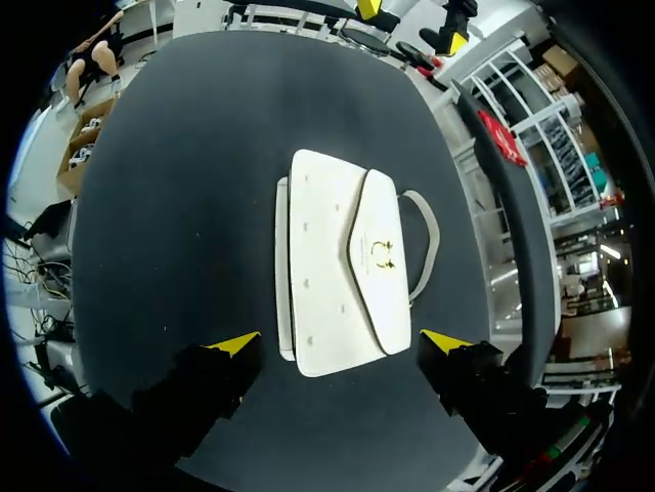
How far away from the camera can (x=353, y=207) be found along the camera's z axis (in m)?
0.199

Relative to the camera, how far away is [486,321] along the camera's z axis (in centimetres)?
37.3

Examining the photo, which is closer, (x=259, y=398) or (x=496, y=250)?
(x=259, y=398)

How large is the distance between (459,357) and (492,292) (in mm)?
2085

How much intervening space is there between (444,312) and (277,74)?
49.8 cm

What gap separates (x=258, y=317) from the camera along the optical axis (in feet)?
0.651

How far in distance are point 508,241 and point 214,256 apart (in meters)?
2.874

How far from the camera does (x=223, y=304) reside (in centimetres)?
18.6

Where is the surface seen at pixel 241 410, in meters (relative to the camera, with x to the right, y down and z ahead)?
(-0.102, 0.161, 0.165)

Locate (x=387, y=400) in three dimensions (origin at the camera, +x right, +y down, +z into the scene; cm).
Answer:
(6.4, 19.4, 23.8)

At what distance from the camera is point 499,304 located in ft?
5.433

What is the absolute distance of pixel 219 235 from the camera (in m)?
0.197

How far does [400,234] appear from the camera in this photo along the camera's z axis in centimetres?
22.9

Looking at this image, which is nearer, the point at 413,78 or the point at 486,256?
the point at 486,256

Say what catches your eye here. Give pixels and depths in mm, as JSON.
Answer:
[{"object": "small clasp", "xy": [382, 252], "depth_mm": 204}]

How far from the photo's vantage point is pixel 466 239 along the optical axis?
0.381 metres

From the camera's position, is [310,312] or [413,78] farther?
[413,78]

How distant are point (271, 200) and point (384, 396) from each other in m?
0.281
